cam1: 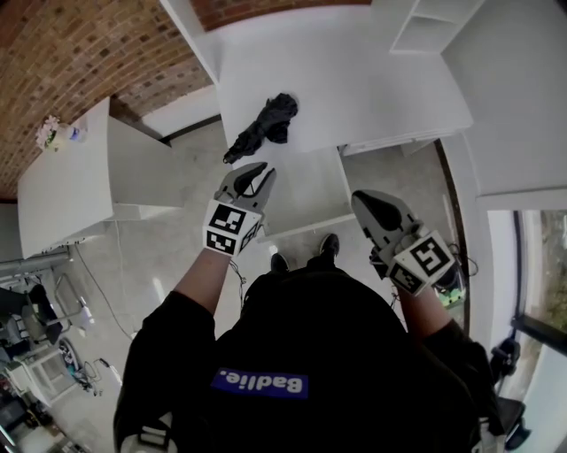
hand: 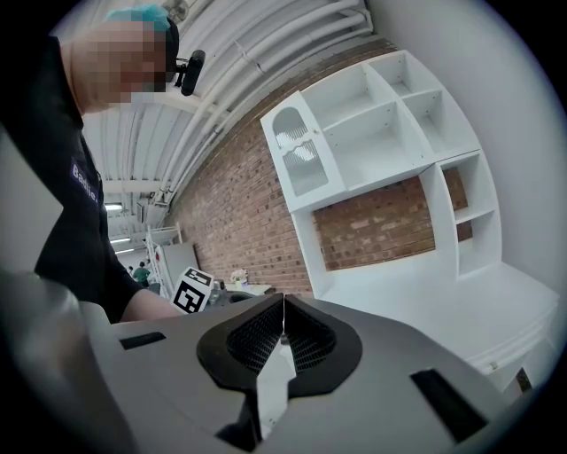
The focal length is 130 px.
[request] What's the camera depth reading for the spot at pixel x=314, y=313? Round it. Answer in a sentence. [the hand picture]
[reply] Its depth is about 7 cm.
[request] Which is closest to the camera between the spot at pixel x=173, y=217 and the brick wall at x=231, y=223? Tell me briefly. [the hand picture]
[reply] The brick wall at x=231, y=223.
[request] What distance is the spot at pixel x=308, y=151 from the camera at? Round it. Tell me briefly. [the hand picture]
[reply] Around 60 cm.
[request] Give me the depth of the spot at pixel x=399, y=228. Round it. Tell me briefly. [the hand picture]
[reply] 67 cm.
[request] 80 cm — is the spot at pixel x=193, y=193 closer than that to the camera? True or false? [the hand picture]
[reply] false
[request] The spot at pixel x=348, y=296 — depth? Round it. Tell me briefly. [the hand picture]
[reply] Looks like 61 cm.
